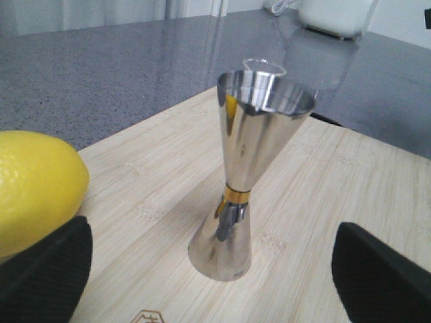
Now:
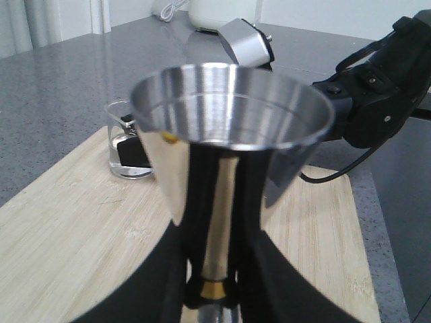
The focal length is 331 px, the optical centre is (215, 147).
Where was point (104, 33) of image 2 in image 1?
[219, 16]
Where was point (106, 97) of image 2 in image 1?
[221, 65]
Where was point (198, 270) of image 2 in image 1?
on the gripper
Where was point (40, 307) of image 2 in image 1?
[185, 174]
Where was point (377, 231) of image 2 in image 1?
out of view
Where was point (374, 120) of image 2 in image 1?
out of view
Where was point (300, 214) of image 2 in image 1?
[381, 176]
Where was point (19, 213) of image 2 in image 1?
[168, 121]
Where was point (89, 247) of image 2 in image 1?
[215, 152]
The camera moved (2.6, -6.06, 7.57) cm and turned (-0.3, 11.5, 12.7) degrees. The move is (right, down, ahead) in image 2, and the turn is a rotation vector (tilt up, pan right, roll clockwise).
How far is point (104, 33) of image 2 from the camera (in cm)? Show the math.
Match in image 1: (219, 16)
Lens distortion: small
Without the rotation = (219, 16) rotated by (0.3, -11.5, -12.7) degrees = (122, 20)
Disparity in x = 122 − 104 = 18 px
Pixels from centre = 122 − 215 = -93 px
Depth = (focal length × move right − pixels from centre × move ahead) ÷ disparity = (331 × 2.6 − (-93) × 7.57) ÷ 18 = (860.6 − (-704.01)) ÷ 18 = 1564.61 ÷ 18 = 86.9 cm
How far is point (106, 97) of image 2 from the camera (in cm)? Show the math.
Match in image 1: (221, 65)
Lens distortion: small
Without the rotation = (221, 65) rotated by (0.3, -11.5, -12.7) degrees = (135, 69)
Disparity in x = 135 − 106 = 29 px
Pixels from centre = 135 − 215 = -80 px
Depth = (focal length × move right − pixels from centre × move ahead) ÷ disparity = (331 × 2.6 − (-80) × 7.57) ÷ 29 = (860.6 − (-605.6)) ÷ 29 = 1466.2 ÷ 29 = 50.6 cm
